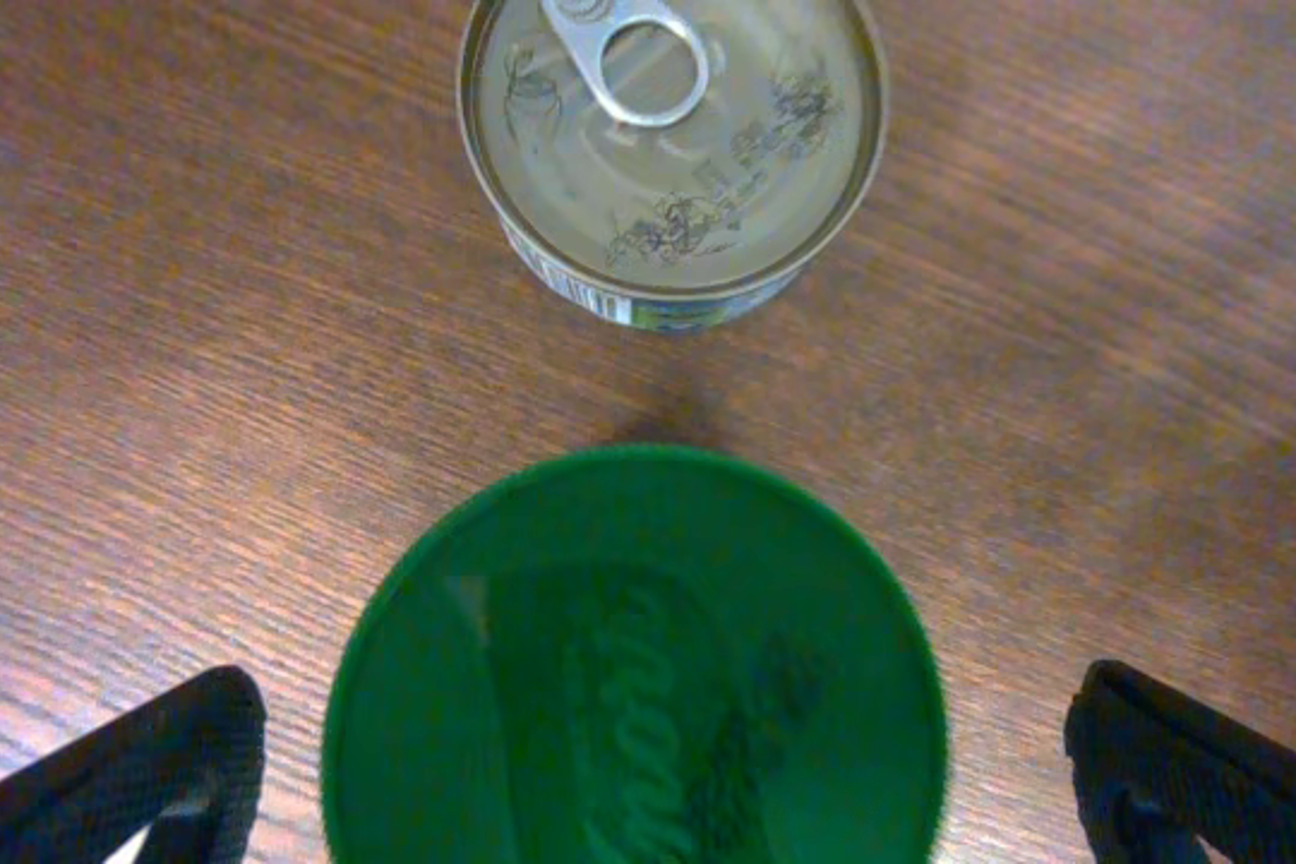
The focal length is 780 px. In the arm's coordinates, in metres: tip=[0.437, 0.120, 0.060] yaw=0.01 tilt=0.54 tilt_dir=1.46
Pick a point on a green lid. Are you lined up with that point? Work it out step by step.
Green lid: pixel (634, 685)
Going straight down, the gripper lands at: (685, 708)
Error right in the image ~ -0.006 m
Error up in the image ~ 0.005 m
Image right, in the arm's axes = (cos(yaw), sin(yaw)) = (cos(0.01), sin(0.01)) = (1.000, 0.010)
Image up, in the arm's axes = (-sin(yaw), cos(yaw)) = (-0.010, 1.000)
Move = error right * image right + error up * image up = -0.006 * (1.000, 0.010) + 0.005 * (-0.010, 1.000) = (-0.006, 0.005) m
Target = tip + move = (0.437, 0.120) + (-0.006, 0.005) = (0.431, 0.125) m
Length of the move = sqrt((-0.006)**2 + 0.005**2) = 0.008 m
Lined up (within 0.02 m)? 0.008 < 0.02, so yes
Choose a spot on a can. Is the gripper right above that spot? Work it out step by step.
Can: pixel (678, 118)
Going straight down, the gripper lands at: (685, 708)
Error right in the image ~ 0.001 m
Error up in the image ~ 0.093 m
Image right, in the arm's axes = (cos(yaw), sin(yaw)) = (cos(0.01), sin(0.01)) = (1.000, 0.010)
Image up, in the arm's axes = (-sin(yaw), cos(yaw)) = (-0.010, 1.000)
Move = error right * image right + error up * image up = 0.001 * (1.000, 0.010) + 0.093 * (-0.010, 1.000) = (0.000, 0.093) m
Target = tip + move = (0.437, 0.120) + (0.000, 0.093) = (0.437, 0.213) m
Length of the move = sqrt(0.000**2 + 0.093**2) = 0.093 m
Lined up (within 0.02 m)? 0.093 >= 0.02, so no
